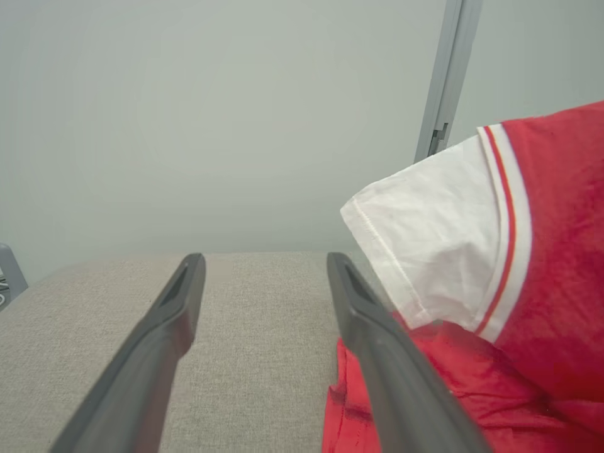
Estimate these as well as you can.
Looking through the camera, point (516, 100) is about 67.7 cm away.
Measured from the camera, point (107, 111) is 58.3 cm away.
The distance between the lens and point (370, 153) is 68.7 cm.
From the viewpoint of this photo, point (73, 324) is 29.2 cm away.
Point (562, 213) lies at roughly 19.9 cm from the camera.
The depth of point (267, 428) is 20.8 cm.
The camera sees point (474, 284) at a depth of 21.2 cm.
